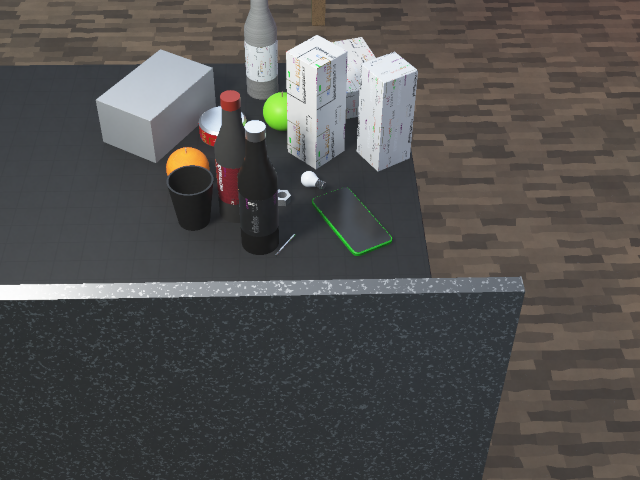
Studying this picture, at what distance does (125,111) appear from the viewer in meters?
1.643

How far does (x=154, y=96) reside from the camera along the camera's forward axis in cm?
167.4

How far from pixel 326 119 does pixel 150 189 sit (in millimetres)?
321

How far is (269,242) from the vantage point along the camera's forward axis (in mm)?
1516

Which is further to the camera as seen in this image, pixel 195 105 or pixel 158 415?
pixel 195 105

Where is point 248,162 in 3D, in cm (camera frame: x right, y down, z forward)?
(-10.5, -11.4, 141.9)

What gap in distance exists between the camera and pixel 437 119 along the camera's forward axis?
121.26 inches

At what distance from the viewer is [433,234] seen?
8.852ft

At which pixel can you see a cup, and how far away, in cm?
[191,205], 151.8 cm

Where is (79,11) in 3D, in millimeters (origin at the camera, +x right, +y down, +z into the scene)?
(-878, -834, 3527)

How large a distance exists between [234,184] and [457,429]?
1.960 feet

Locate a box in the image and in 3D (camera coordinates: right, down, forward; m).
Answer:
[386, 110], at (0.110, -0.213, 1.593)

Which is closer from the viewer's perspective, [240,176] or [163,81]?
[240,176]

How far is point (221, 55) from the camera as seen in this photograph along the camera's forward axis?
10.925ft

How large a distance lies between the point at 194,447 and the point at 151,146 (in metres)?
0.701

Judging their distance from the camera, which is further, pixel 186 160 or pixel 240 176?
pixel 186 160

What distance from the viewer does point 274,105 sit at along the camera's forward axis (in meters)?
1.715

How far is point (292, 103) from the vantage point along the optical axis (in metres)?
1.630

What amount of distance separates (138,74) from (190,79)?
9.5 cm
